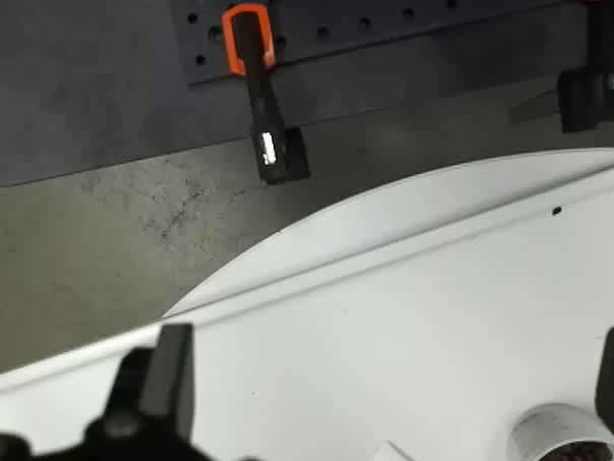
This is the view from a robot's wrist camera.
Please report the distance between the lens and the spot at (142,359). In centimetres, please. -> 14.3 centimetres
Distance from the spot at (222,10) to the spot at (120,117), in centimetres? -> 10.3 centimetres
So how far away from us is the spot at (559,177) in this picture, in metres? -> 0.535 metres
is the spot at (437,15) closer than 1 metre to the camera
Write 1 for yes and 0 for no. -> 1
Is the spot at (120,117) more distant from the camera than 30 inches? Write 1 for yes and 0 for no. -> 0
